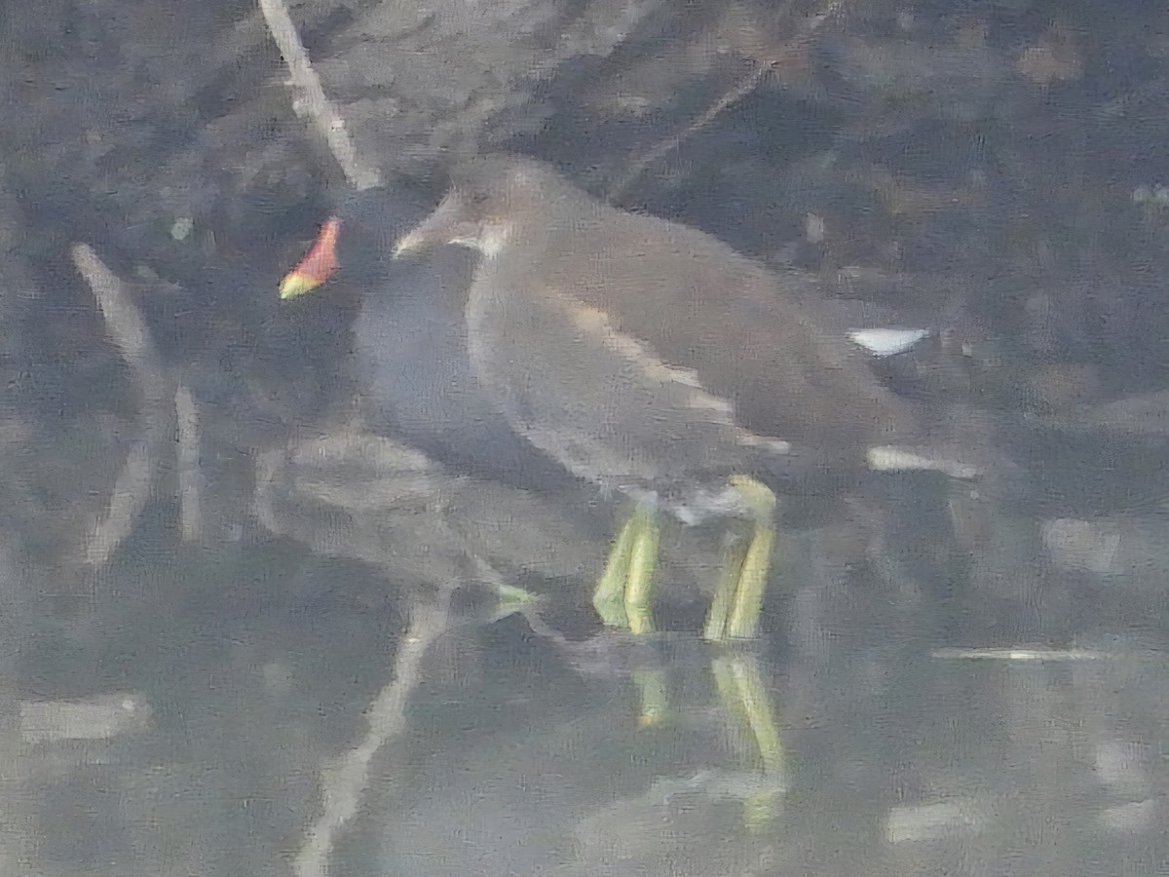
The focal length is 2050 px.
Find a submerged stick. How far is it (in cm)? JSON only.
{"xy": [148, 414], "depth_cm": 96.5}
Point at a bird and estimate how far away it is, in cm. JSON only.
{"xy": [656, 369], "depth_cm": 93.3}
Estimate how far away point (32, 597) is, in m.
0.979
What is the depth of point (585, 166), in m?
0.952
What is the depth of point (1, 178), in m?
0.956
